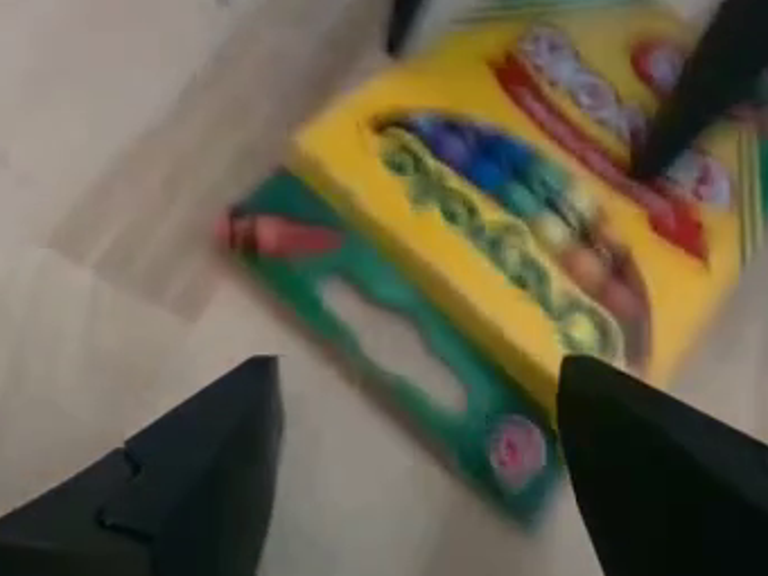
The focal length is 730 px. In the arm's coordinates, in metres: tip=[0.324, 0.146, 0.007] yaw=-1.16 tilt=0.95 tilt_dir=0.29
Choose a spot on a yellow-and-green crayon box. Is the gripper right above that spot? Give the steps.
Yellow-and-green crayon box: pixel (574, 260)
Spot straight below the gripper: (398, 410)
Offset right in the picture ~ 0.032 m
Offset up in the picture ~ 0.029 m
Picture right, in the arm's axes = (cos(yaw), sin(yaw)) = (cos(-1.16), sin(-1.16)) = (0.399, -0.917)
Picture up, in the arm's axes = (-sin(yaw), cos(yaw)) = (0.917, 0.399)
Move = offset right * picture right + offset up * picture up = 0.032 * (0.399, -0.917) + 0.029 * (0.917, 0.399) = (0.039, -0.018) m
New position = tip + move = (0.324, 0.146) + (0.039, -0.018) = (0.363, 0.128) m
Length of the move = sqrt(0.039**2 + (-0.018)**2) = 0.043 m
Lined up (within 0.02 m)? 0.043 >= 0.02, so no
